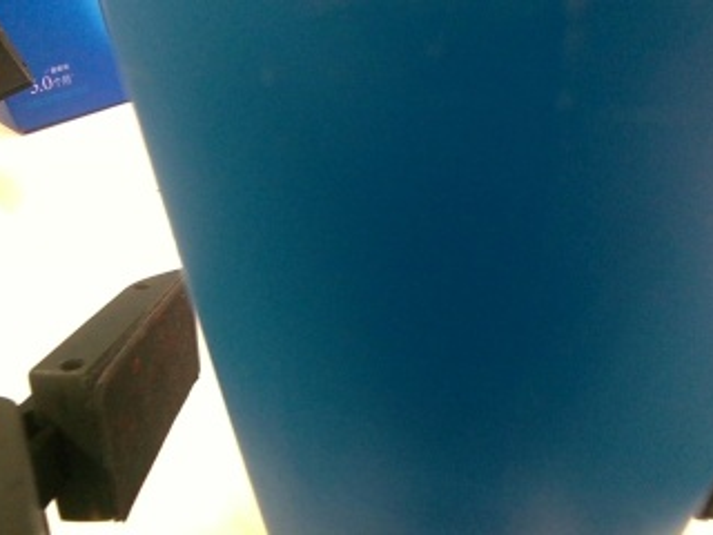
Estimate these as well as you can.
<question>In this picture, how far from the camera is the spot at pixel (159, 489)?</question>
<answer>15.8 centimeters</answer>
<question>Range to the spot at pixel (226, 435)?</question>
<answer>17.1 centimeters</answer>
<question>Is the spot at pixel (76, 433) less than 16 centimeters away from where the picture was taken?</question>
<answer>yep</answer>
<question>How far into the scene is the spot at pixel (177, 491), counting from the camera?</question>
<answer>15.8 centimeters</answer>
